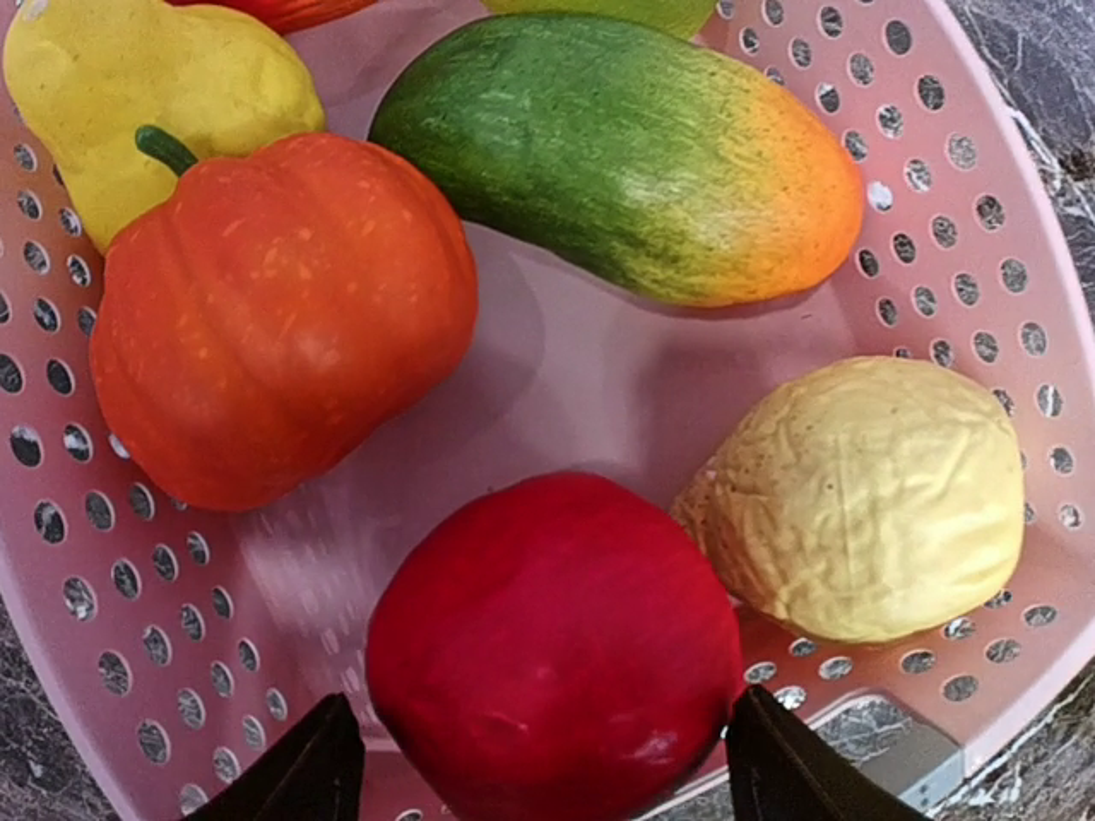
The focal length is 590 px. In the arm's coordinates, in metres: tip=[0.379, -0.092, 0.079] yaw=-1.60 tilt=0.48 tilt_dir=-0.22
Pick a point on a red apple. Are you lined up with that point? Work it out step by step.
Red apple: at (548, 650)
Where the gripper would land: (547, 724)
Offset right in the image ≈ -0.002 m
Offset up in the image ≈ 0.019 m
Image right, in the arm's axes = (cos(yaw), sin(yaw)) = (cos(-1.60), sin(-1.60)) = (-0.029, -1.000)
Image up, in the arm's axes = (-sin(yaw), cos(yaw)) = (1.000, -0.029)
Move = offset right * image right + offset up * image up = -0.002 * (-0.029, -1.000) + 0.019 * (1.000, -0.029) = (0.019, 0.001) m
New position = tip + move = (0.379, -0.092) + (0.019, 0.001) = (0.398, -0.091) m
Distance to move = sqrt(0.019^2 + 0.001^2) = 0.019 m
Lined up (within 0.02 m)? 0.019 < 0.02, so yes
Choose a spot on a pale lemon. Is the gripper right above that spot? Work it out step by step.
Pale lemon: at (873, 496)
Where the gripper would land: (547, 724)
Offset right in the image ≈ 0.061 m
Offset up in the image ≈ 0.038 m
Image right, in the arm's axes = (cos(yaw), sin(yaw)) = (cos(-1.60), sin(-1.60)) = (-0.029, -1.000)
Image up, in the arm's axes = (-sin(yaw), cos(yaw)) = (1.000, -0.029)
Move = offset right * image right + offset up * image up = 0.061 * (-0.029, -1.000) + 0.038 * (1.000, -0.029) = (0.036, -0.062) m
New position = tip + move = (0.379, -0.092) + (0.036, -0.062) = (0.415, -0.154) m
Distance to move = sqrt(0.036^2 + (-0.062)^2) = 0.072 m
Lined up (within 0.02 m)? 0.072 >= 0.02, so no
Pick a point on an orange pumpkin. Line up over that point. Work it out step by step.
Orange pumpkin: at (276, 315)
Where the gripper would land: (547, 724)
Offset right in the image ≈ -0.039 m
Offset up in the image ≈ 0.068 m
Image right, in the arm's axes = (cos(yaw), sin(yaw)) = (cos(-1.60), sin(-1.60)) = (-0.029, -1.000)
Image up, in the arm's axes = (-sin(yaw), cos(yaw)) = (1.000, -0.029)
Move = offset right * image right + offset up * image up = -0.039 * (-0.029, -1.000) + 0.068 * (1.000, -0.029) = (0.069, 0.037) m
New position = tip + move = (0.379, -0.092) + (0.069, 0.037) = (0.448, -0.055) m
Distance to move = sqrt(0.069^2 + 0.037^2) = 0.078 m
Lined up before moving (within 0.02 m)? 0.078 >= 0.02, so no
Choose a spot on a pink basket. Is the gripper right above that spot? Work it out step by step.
Pink basket: at (1027, 257)
Where the gripper would land: (547, 724)
Offset right in the image ≈ 0.104 m
Offset up in the image ≈ 0.086 m
Image right, in the arm's axes = (cos(yaw), sin(yaw)) = (cos(-1.60), sin(-1.60)) = (-0.029, -1.000)
Image up, in the arm's axes = (-sin(yaw), cos(yaw)) = (1.000, -0.029)
Move = offset right * image right + offset up * image up = 0.104 * (-0.029, -1.000) + 0.086 * (1.000, -0.029) = (0.083, -0.106) m
New position = tip + move = (0.379, -0.092) + (0.083, -0.106) = (0.462, -0.198) m
Distance to move = sqrt(0.083^2 + (-0.106)^2) = 0.135 m
Lined up (within 0.02 m)? 0.135 >= 0.02, so no
